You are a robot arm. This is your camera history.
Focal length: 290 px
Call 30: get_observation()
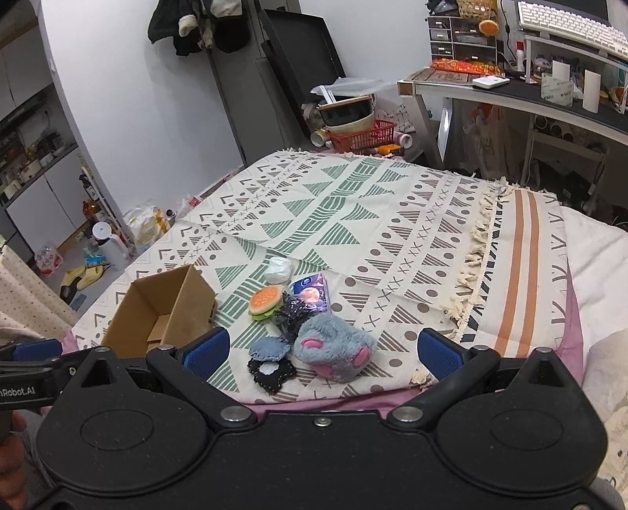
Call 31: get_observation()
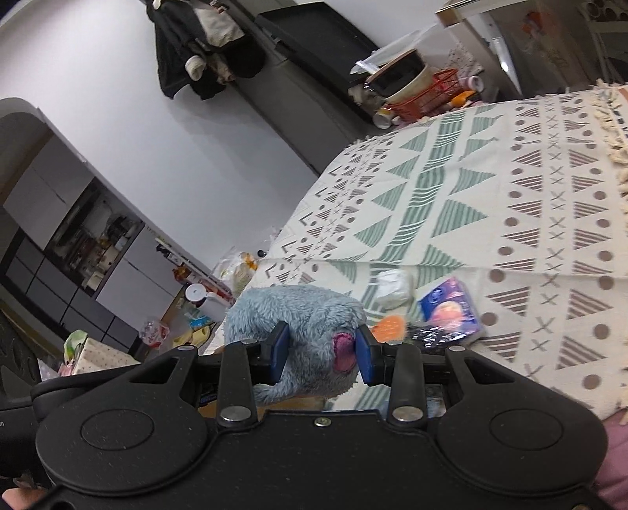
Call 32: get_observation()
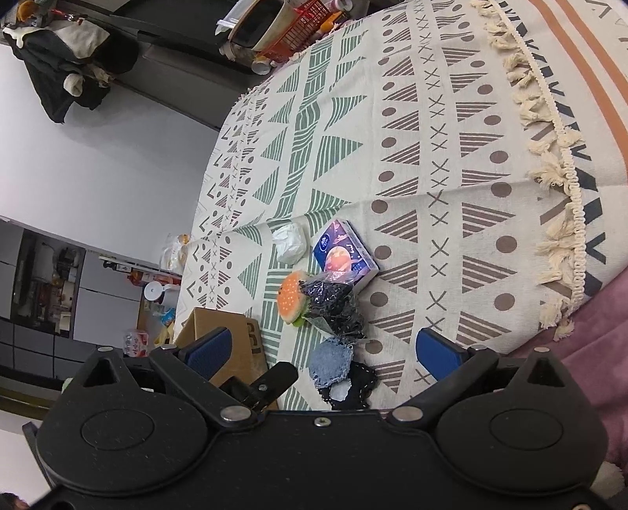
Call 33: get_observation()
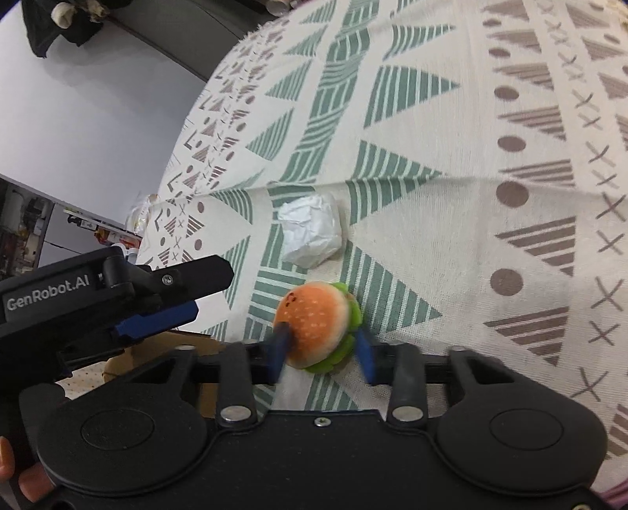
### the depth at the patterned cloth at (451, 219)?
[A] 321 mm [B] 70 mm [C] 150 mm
C

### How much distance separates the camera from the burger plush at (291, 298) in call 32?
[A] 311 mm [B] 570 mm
A

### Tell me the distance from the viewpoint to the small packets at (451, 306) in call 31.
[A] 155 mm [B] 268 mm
B

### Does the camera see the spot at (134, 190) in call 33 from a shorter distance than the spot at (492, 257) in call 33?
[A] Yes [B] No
B

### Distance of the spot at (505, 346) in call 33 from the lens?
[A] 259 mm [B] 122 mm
B

